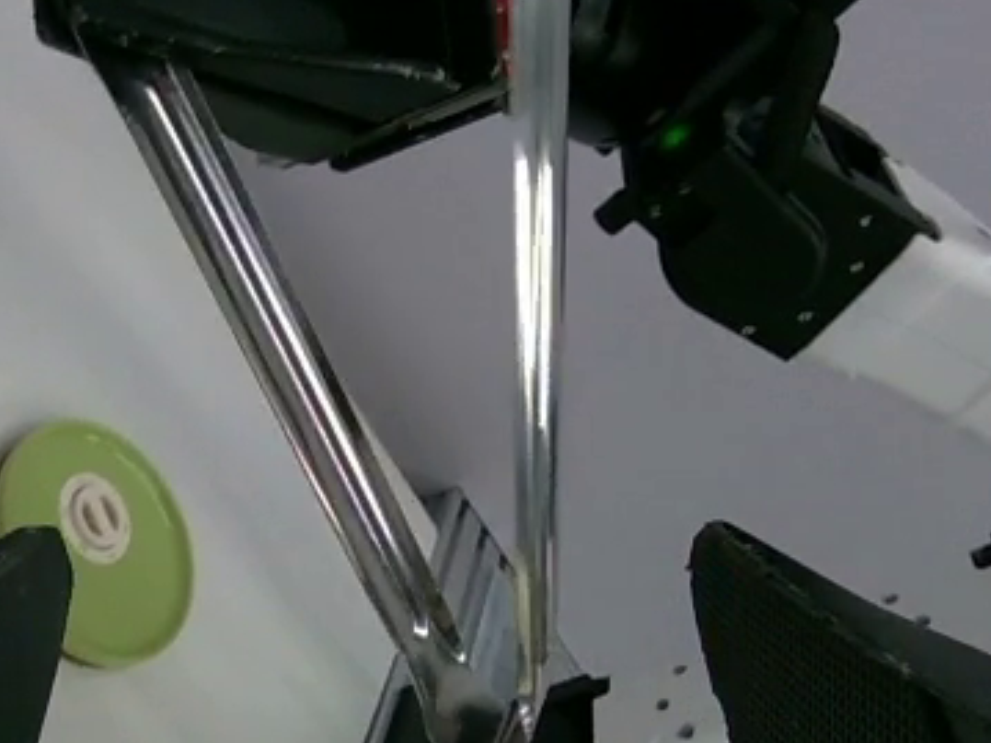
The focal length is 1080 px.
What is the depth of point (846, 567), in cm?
82.3
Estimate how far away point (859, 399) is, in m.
0.753
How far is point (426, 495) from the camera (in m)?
0.874
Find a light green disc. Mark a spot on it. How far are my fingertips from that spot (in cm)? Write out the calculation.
Where the fingertips would meet: at (368, 552), depth ~ 14.9 cm
Light green disc: at (75, 479), depth ~ 49.3 cm
Forward = object depth - fingertip depth = 49.3 - 14.9 = 34.4 cm
Right of the fingertips ~ -13.2 cm
Down from the fingertips ~ 1.1 cm
Total distance = sqrt(forward**2 + right**2 + down**2) = sqrt(34.4**2 + (-13.2)**2 + 1.1**2) = 36.9 cm
